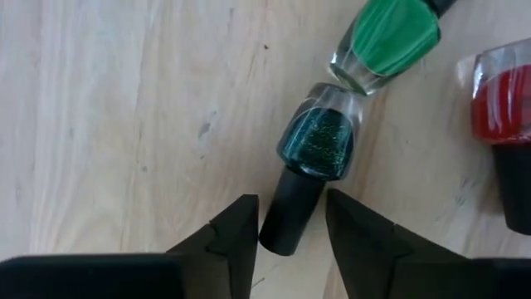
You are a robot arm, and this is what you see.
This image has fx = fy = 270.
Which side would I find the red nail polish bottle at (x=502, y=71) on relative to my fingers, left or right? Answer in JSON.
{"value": "right"}

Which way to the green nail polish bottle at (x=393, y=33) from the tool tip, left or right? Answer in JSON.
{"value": "right"}

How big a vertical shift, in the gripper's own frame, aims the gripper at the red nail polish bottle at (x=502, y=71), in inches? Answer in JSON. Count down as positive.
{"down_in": -2.0}

